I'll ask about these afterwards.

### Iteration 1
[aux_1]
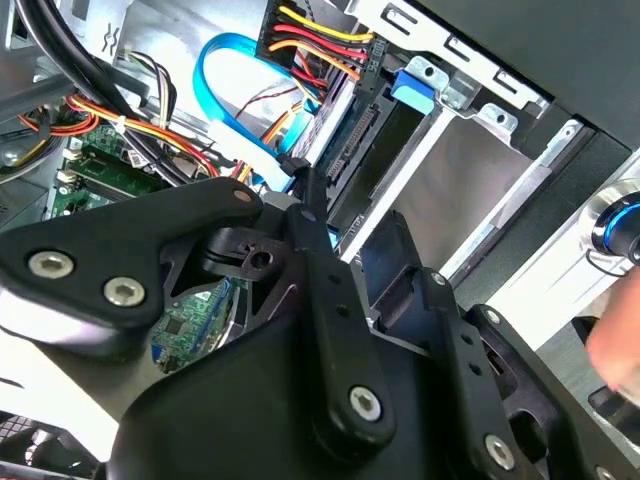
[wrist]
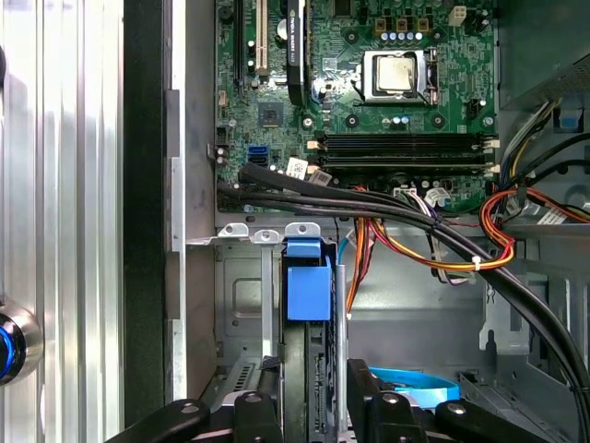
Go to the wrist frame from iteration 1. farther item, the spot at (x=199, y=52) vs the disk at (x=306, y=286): The spot at (x=199, y=52).

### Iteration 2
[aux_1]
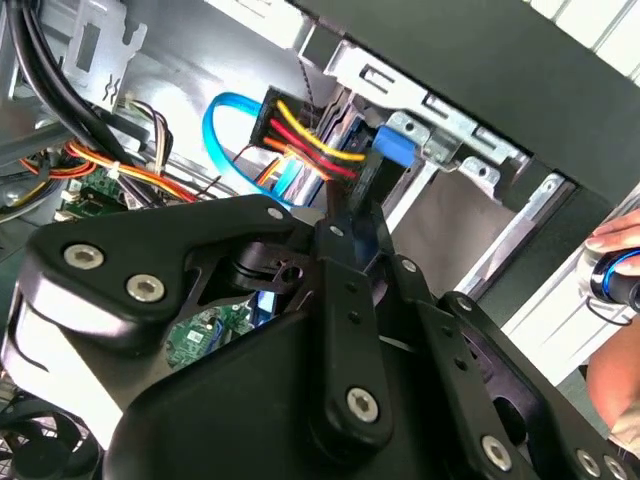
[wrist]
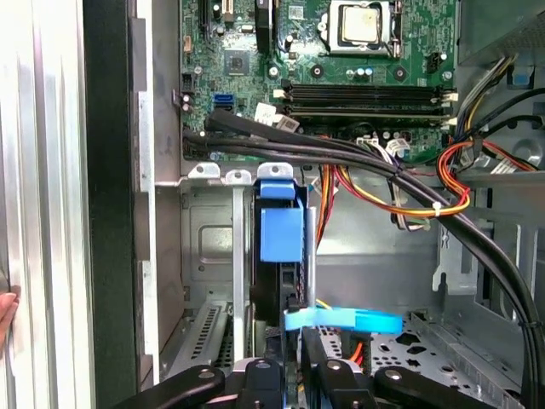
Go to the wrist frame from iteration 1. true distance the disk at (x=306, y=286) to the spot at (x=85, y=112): 298 millimetres.
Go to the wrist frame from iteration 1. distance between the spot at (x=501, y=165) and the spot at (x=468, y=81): 79 millimetres.
